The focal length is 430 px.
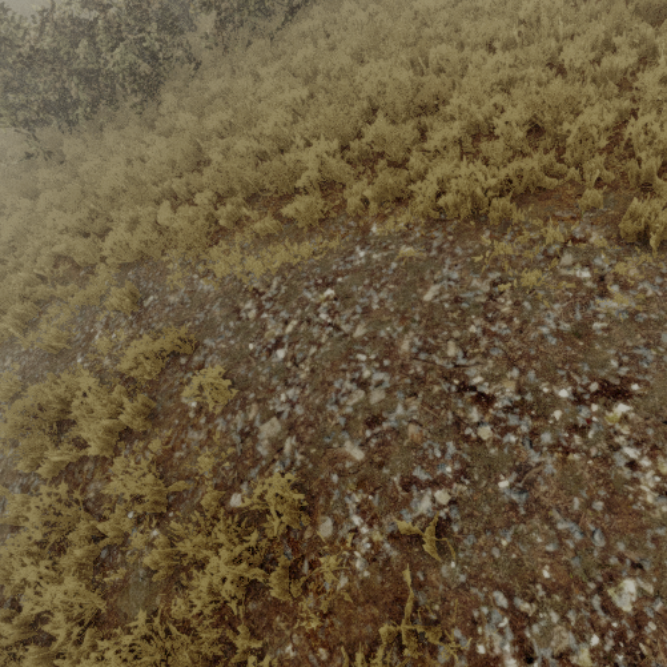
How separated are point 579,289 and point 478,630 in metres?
3.35

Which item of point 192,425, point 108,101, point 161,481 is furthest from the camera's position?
point 108,101

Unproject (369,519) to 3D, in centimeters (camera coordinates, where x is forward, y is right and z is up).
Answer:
(423, 35, -177)

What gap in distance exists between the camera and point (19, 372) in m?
7.57

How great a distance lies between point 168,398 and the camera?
5.96m

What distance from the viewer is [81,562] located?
4953 millimetres

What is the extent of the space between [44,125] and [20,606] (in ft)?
44.1

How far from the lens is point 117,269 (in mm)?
7973

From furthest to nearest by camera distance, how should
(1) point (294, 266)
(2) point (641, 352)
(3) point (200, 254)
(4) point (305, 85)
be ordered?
(4) point (305, 85), (3) point (200, 254), (1) point (294, 266), (2) point (641, 352)

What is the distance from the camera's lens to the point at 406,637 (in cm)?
349

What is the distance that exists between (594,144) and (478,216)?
1.62 metres

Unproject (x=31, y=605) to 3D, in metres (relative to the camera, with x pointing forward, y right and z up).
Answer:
(4.70, -3.18, -2.84)

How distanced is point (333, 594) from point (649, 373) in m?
3.51

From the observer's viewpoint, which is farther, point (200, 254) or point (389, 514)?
point (200, 254)

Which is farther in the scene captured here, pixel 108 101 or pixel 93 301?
pixel 108 101

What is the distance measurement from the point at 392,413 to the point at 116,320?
5.20 metres

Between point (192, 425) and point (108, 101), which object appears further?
point (108, 101)

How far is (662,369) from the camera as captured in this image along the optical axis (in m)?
3.92

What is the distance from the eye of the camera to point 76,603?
178 inches

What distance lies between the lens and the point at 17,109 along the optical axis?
10827 mm

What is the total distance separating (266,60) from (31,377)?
28.4 ft

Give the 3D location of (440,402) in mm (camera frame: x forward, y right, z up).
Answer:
(4530, 1117, -710)

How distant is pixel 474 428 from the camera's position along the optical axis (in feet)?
14.0
